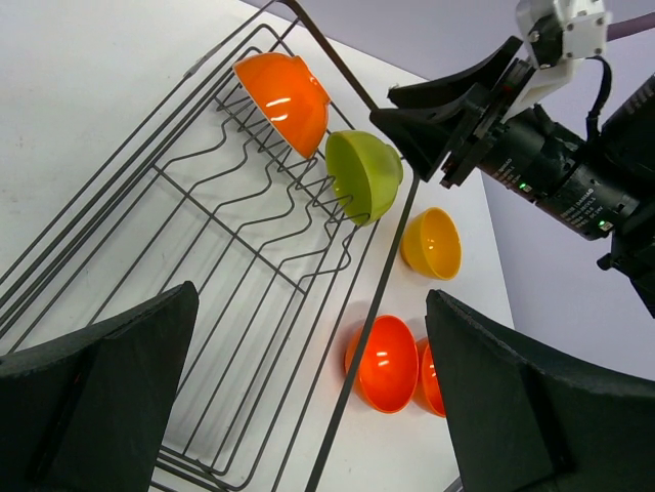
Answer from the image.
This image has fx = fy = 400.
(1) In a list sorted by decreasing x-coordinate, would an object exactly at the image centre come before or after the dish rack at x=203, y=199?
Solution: before
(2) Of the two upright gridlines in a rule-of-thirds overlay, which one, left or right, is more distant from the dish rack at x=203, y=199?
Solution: right
